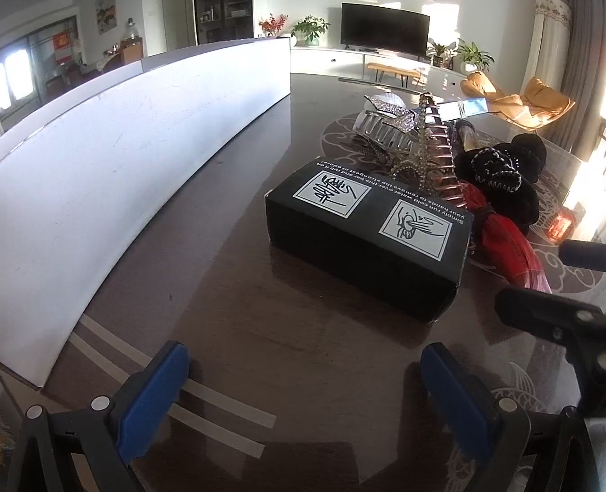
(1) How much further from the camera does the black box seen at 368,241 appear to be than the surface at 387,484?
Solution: 4.8 cm
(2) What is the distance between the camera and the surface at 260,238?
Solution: 15.6 cm
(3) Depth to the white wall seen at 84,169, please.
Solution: 10.3 cm
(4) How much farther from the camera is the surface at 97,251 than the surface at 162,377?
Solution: 4.4 cm
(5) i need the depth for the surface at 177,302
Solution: 12.5 cm
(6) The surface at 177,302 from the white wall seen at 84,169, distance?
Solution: 8.5 cm
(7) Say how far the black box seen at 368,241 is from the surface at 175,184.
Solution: 14.6 cm
